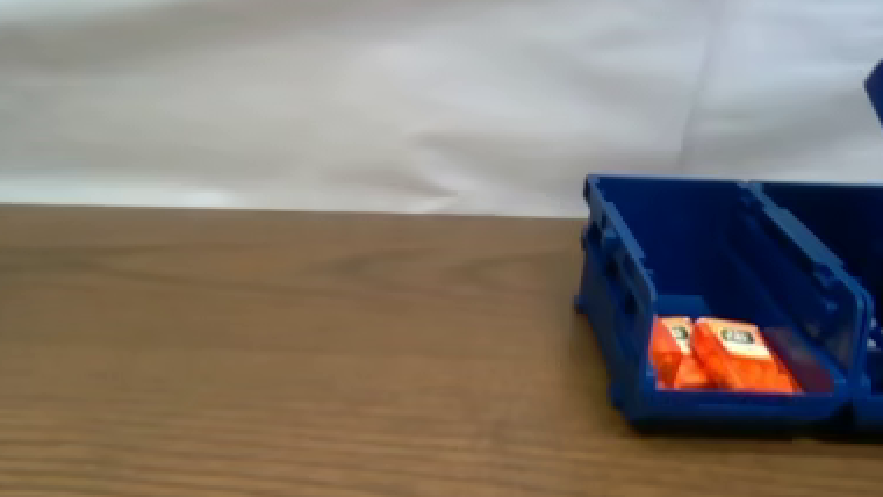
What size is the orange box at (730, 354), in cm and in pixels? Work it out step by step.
Physical span ≈ 4.4 cm
Opposite edges: (693, 349), (782, 362)
Span in pixels = √((782 - 693)² + (362 - 349)²) = 90 px
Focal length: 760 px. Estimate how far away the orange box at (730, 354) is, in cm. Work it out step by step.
Distance from the camera = focal length × physical span / span in pixels = 760 × 4.4 / 90 = 37.2 cm
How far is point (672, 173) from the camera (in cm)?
57.7
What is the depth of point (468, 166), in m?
0.582
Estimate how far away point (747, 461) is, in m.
0.365
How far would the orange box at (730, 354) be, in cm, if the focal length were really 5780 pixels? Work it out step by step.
Distance from the camera = focal length × physical span / span in pixels = 5780 × 4.4 / 90 = 282.6 cm
